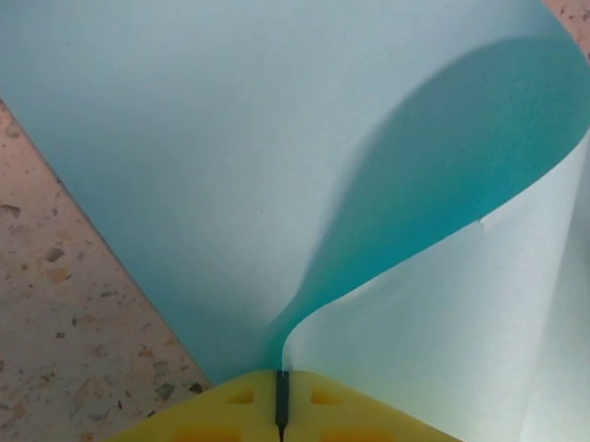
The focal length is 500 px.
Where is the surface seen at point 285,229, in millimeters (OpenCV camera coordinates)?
(-2, 2, 94)

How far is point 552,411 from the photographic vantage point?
0.382ft

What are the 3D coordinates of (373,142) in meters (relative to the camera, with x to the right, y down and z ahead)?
(0.015, -0.015, 0.097)

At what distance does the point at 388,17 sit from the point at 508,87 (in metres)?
0.03

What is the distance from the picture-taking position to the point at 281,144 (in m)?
0.09

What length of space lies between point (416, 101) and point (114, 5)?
5.9cm

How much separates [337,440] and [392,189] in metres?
0.05

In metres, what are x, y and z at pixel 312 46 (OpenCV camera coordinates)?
(0.003, -0.033, 0.092)

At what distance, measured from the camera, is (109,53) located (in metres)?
0.08

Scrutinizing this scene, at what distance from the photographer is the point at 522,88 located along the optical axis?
4.16 inches

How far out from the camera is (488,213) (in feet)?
0.35

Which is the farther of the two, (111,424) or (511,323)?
(511,323)

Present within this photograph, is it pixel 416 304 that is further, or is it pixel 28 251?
pixel 416 304

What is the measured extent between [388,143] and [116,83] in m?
0.05

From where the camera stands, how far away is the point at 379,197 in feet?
0.32

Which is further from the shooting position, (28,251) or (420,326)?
(420,326)

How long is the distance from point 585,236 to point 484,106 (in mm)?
39

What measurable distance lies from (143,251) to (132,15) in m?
0.04

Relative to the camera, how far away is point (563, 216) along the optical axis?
0.360 ft

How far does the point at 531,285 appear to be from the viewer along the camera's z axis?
109 mm

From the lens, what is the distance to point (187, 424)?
0.07 m
